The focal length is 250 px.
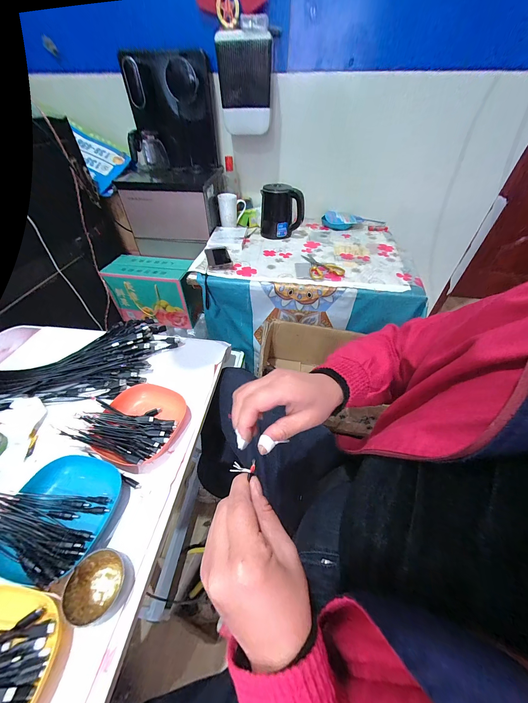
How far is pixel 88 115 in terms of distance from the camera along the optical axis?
0.921 m

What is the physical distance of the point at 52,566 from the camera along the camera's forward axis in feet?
0.936

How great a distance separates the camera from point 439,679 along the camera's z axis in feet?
0.415

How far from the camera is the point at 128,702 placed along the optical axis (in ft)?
1.708

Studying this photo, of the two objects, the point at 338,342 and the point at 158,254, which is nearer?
the point at 338,342

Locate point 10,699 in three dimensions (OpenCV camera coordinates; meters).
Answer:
(-0.236, 0.325, 0.231)

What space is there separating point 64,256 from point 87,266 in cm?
9.0

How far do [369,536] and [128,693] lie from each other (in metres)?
0.754

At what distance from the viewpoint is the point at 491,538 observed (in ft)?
0.522

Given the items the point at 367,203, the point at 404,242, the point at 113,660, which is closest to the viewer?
the point at 113,660

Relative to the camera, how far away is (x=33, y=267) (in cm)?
71.4

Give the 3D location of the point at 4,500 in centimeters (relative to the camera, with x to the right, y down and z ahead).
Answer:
(-34.5, 19.9, 33.0)

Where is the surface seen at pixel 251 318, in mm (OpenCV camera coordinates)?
(-43, -114, 865)

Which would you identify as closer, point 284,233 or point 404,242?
point 284,233

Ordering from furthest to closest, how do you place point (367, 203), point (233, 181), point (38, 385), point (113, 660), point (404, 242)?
1. point (404, 242)
2. point (367, 203)
3. point (233, 181)
4. point (38, 385)
5. point (113, 660)

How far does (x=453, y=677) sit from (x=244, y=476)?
0.161 metres

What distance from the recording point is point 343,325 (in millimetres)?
813

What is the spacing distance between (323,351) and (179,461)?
61.8cm

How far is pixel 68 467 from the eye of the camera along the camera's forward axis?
1.218ft

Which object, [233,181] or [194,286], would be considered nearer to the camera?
[194,286]

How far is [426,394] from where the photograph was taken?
0.263m

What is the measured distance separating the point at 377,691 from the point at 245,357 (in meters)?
0.866

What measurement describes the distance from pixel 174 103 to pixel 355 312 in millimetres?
944
